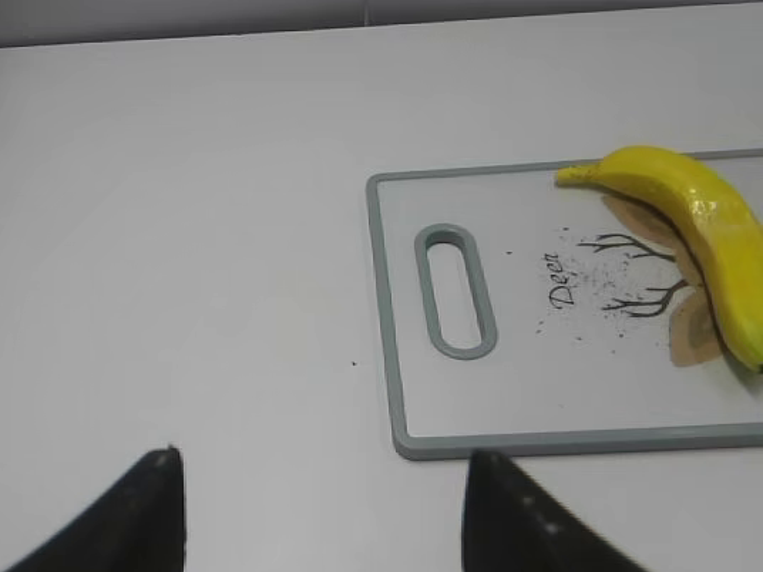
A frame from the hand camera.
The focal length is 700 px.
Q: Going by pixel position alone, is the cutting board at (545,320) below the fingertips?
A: No.
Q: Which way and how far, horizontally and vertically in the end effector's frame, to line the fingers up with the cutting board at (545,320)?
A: 0.136 metres to the right, then 0.076 metres down.
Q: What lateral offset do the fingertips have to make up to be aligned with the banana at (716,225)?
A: 0.237 metres to the right.
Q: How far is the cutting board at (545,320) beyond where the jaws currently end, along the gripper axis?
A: About 0.292 metres.
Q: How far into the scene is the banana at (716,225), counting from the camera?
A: About 0.421 metres.
